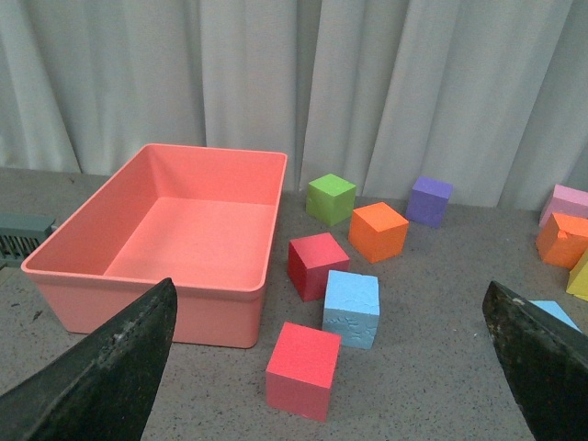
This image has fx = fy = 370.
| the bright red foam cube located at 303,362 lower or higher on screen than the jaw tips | lower |
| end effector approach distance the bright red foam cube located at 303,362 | 0.15 m |
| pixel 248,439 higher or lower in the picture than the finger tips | lower |
